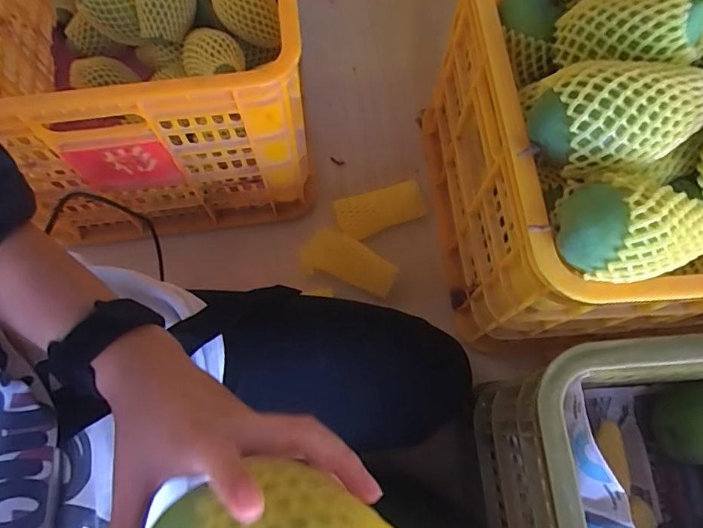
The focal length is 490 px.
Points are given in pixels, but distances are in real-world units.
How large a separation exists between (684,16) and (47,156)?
58.1 cm

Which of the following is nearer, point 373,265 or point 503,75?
point 503,75

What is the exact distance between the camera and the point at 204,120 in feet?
1.573

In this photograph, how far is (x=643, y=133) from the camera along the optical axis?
1.186 feet

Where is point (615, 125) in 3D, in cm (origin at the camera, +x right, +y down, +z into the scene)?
(19.5, -10.2, 36.0)

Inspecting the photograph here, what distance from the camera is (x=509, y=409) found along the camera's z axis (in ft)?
1.489

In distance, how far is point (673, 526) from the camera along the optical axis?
0.571m

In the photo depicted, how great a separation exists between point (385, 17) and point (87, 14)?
51.6cm

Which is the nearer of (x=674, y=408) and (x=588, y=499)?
(x=588, y=499)

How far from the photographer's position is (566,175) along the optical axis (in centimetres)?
39.8

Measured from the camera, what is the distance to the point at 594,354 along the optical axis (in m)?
0.350

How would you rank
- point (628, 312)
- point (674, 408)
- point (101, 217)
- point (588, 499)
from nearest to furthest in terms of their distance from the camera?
point (588, 499), point (628, 312), point (674, 408), point (101, 217)

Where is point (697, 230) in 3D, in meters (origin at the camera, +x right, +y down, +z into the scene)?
(0.250, -0.024, 0.352)

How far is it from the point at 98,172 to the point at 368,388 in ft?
1.253

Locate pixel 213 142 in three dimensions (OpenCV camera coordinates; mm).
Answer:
(-147, -128, 516)

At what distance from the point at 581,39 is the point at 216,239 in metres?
0.491

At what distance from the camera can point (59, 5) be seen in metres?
0.723

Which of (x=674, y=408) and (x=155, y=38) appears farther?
(x=155, y=38)

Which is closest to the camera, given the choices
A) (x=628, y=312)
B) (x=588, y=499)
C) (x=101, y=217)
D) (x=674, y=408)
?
(x=588, y=499)

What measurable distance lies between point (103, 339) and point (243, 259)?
38.8cm

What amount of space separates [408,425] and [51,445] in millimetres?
356

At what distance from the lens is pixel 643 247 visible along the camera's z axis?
0.338 meters

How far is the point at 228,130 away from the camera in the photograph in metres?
0.501
